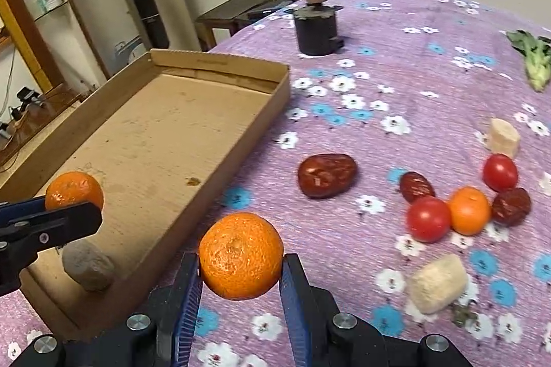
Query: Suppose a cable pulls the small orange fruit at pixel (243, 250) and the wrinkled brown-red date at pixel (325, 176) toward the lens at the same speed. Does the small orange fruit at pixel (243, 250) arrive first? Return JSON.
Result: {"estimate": "yes"}
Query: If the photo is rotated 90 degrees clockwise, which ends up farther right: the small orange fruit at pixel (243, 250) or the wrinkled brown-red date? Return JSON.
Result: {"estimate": "the wrinkled brown-red date"}
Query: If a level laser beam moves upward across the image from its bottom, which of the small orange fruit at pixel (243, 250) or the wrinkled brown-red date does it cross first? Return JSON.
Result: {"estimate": "the small orange fruit"}
